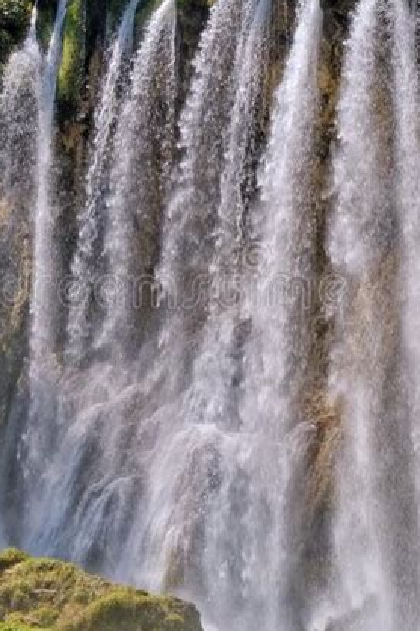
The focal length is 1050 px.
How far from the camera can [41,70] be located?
105ft

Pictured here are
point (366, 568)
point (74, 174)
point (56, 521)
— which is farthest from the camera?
point (74, 174)

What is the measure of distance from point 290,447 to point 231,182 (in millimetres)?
7016

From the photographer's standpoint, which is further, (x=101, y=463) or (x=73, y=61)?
(x=73, y=61)

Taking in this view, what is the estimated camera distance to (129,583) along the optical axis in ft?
71.3

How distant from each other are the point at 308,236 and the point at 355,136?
96.2 inches

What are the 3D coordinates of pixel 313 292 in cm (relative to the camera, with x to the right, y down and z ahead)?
(228, -51, 2330)

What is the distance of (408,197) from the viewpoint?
22111 millimetres

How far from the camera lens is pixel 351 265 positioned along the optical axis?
22649 millimetres

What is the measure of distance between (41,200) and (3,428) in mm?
6777

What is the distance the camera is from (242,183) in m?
25.5

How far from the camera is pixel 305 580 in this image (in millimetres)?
20673

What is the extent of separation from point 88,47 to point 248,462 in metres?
14.5

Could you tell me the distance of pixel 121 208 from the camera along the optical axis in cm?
2819

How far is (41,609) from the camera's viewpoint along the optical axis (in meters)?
18.2

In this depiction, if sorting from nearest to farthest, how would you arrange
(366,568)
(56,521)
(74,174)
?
(366,568) → (56,521) → (74,174)

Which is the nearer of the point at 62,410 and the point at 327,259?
the point at 327,259

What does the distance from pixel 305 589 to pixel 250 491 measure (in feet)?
7.70

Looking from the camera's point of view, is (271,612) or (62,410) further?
(62,410)

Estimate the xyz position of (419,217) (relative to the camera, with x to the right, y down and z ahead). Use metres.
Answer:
(4.33, -2.04, 21.82)

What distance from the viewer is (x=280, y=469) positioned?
22.0 m

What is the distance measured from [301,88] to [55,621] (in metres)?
13.4

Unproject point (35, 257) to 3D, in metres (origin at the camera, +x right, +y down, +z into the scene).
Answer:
(-5.01, -1.65, 30.00)
